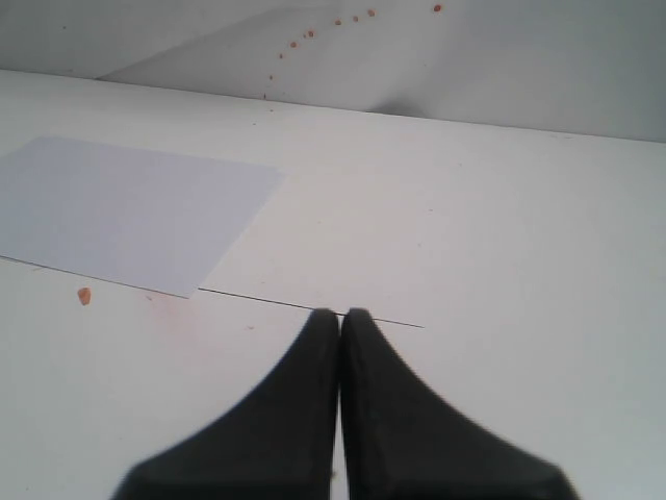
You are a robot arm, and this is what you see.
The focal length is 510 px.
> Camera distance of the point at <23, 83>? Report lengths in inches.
~29.1 inches
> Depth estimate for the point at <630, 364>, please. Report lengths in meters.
~0.341 meters
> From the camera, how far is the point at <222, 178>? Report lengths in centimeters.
~53.0 centimeters
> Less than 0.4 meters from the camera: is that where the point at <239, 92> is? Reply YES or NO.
NO
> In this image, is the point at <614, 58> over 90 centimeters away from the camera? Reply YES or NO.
NO
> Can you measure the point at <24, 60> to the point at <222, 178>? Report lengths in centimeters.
~46.1 centimeters
